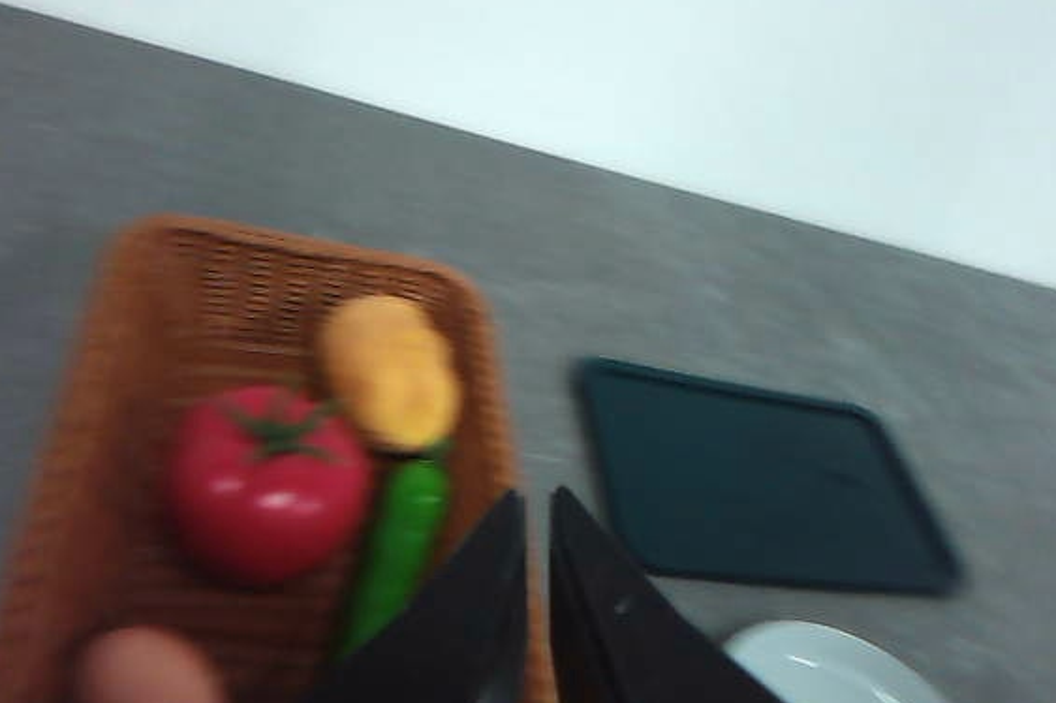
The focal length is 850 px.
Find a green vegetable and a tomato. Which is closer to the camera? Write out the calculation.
Green vegetable: at (397, 547), depth ≈ 38.4 cm
Tomato: at (265, 484), depth ≈ 33.9 cm
Compare the depths: 33.9 < 38.4
Closer: tomato
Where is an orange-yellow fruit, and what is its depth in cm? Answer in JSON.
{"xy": [389, 371], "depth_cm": 42.2}
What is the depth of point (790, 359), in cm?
70.0
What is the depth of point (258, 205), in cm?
57.8
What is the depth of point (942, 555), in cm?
58.6
